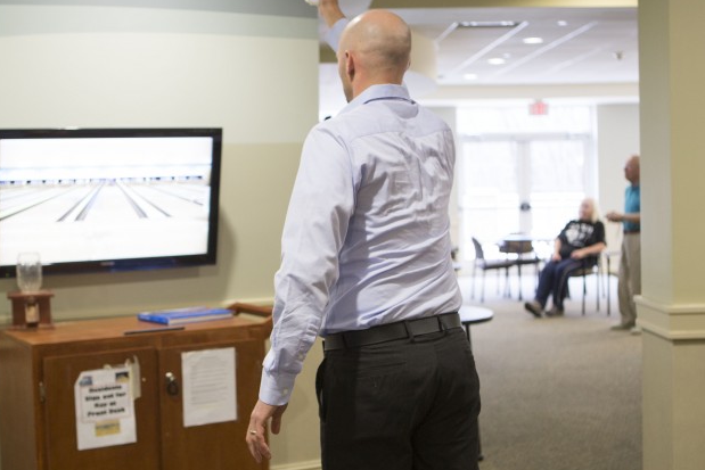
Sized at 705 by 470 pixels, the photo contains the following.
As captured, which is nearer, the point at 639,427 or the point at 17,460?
the point at 17,460

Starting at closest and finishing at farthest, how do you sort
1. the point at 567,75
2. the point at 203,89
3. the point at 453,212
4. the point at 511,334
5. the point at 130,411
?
the point at 130,411, the point at 203,89, the point at 511,334, the point at 567,75, the point at 453,212

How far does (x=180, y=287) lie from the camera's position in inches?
180

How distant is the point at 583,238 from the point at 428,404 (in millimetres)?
9167

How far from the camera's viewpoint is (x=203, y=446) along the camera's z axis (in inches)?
157

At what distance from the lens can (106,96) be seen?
4346mm

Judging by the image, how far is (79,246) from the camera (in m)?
4.17

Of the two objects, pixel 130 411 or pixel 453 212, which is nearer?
pixel 130 411

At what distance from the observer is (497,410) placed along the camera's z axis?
650cm

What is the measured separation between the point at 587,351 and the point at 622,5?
310cm

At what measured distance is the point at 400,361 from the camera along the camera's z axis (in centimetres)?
235

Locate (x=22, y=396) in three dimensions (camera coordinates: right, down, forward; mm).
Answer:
(-1318, 645, 3818)

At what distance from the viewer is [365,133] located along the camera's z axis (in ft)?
7.79

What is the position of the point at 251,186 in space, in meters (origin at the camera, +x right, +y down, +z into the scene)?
(-0.50, -0.24, 4.71)

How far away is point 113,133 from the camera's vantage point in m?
4.13

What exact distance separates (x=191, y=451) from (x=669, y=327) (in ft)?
6.67

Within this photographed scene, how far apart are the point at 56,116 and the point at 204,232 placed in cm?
84

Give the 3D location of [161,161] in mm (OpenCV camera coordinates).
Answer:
(-855, -331, 4278)

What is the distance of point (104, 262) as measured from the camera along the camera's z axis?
13.9ft

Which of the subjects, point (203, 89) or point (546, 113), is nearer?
point (203, 89)

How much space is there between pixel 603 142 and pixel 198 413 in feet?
44.1

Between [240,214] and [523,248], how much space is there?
27.6 ft

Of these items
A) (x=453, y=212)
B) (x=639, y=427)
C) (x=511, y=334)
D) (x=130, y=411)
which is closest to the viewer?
(x=130, y=411)
